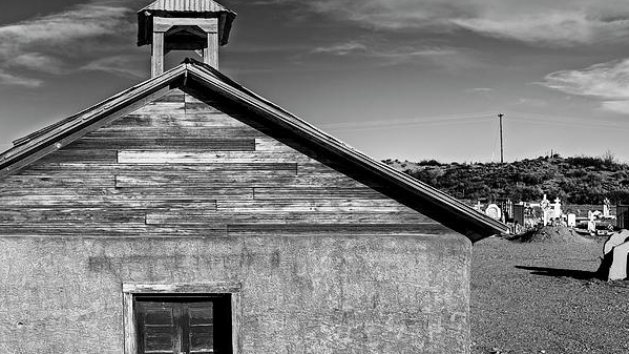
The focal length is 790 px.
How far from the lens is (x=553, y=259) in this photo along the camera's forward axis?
34.2 m

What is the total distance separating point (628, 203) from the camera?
6632 centimetres

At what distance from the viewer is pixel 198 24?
11.3 m

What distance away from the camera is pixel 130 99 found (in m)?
8.89

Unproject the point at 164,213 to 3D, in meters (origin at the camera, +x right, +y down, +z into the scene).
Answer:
(-1.73, 0.42, 9.03)

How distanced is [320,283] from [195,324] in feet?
5.06

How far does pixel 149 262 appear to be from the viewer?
8935 mm

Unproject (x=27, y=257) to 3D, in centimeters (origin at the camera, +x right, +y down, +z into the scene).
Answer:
(-325, 92, 884)

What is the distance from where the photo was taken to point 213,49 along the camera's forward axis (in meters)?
11.4

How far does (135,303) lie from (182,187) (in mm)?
1443

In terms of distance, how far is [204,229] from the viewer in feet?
29.6

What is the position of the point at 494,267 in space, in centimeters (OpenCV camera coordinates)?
(711, 358, 3105)

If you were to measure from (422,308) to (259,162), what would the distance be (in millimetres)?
2530

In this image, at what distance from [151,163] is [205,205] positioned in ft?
2.59

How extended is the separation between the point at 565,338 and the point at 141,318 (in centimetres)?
1120

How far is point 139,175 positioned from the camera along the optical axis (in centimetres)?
905

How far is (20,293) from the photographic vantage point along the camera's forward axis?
8.79 metres

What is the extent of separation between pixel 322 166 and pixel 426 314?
2093 millimetres

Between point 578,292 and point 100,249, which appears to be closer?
point 100,249

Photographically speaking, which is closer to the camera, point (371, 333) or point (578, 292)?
point (371, 333)

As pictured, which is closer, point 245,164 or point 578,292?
point 245,164
